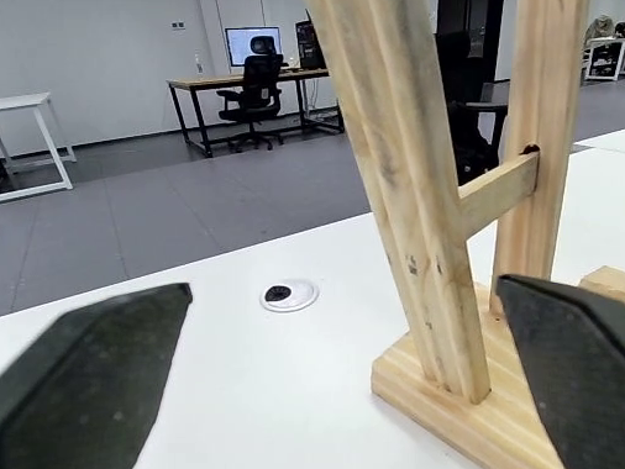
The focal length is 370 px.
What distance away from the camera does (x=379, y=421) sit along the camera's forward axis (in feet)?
0.796

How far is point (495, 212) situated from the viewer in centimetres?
21.7

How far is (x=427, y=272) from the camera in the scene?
182mm

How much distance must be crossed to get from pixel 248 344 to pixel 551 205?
25.5 centimetres

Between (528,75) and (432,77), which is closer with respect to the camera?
(432,77)

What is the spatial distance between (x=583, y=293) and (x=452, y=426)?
0.177 meters

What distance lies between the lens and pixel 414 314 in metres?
0.208

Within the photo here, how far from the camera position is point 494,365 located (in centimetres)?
24.0

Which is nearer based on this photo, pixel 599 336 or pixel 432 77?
pixel 599 336

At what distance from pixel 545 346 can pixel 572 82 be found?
205mm

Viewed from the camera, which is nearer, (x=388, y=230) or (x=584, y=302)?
(x=584, y=302)

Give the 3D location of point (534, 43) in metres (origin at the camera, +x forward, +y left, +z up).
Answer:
(0.223, -0.125, 0.107)

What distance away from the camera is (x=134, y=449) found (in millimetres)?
67

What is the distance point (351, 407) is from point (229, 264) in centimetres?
24.9

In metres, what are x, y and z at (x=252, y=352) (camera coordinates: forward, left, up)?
(0.319, 0.053, -0.104)

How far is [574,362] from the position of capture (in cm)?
6.4

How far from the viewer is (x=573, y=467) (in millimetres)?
63

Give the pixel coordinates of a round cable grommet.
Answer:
[288, 295]
